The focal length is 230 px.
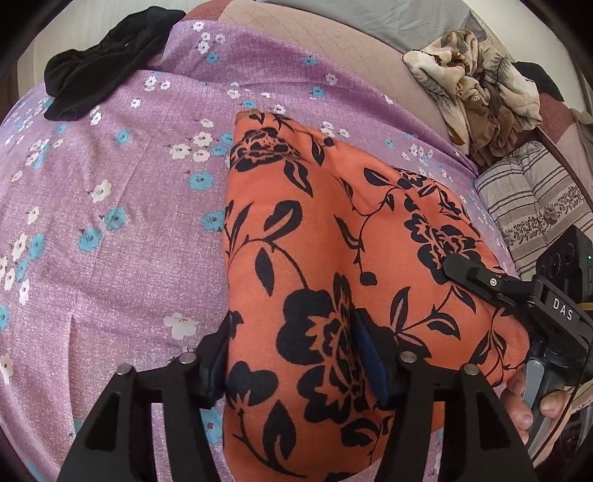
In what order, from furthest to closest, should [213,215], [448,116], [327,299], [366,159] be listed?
[448,116], [366,159], [213,215], [327,299]

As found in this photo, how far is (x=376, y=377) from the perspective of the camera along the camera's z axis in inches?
2.98

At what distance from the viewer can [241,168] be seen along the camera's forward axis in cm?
14.3

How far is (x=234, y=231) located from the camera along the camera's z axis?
115mm

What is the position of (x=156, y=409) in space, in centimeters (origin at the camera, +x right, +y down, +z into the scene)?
(-8.0, 8.8, 9.0)

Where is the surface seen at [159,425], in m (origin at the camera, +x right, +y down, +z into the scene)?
(-0.078, 0.097, 0.085)

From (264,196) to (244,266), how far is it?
41 mm

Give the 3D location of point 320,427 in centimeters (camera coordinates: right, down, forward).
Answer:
(1.0, 6.5, 6.7)

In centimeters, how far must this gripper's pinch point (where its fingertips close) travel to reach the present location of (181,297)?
7.4

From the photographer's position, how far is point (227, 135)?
0.23 m

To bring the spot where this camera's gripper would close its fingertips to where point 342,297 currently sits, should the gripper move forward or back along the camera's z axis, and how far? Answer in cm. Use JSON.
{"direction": "back", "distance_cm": 2.5}

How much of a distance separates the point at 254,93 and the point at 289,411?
37.7cm

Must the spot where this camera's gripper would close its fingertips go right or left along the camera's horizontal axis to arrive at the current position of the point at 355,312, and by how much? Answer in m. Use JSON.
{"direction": "right", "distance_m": 0.030}

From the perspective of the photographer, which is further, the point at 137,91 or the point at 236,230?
the point at 137,91

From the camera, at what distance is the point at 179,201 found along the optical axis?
0.17 meters

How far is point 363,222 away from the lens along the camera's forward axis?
6.21 inches

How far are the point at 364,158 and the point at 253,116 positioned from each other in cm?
11.5

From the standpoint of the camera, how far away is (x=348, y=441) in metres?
0.07

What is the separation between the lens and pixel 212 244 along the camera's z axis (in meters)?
0.16

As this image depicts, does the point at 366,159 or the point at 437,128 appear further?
the point at 437,128

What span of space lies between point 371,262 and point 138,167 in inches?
8.73

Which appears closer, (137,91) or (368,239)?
(368,239)

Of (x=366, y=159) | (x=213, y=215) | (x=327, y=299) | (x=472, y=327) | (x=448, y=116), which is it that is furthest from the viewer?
(x=448, y=116)

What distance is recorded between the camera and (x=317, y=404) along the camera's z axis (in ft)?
0.23

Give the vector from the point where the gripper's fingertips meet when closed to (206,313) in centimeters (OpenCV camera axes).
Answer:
(-5.6, 0.2, 0.3)

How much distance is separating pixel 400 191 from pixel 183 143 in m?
0.23

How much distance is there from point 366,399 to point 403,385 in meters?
0.03
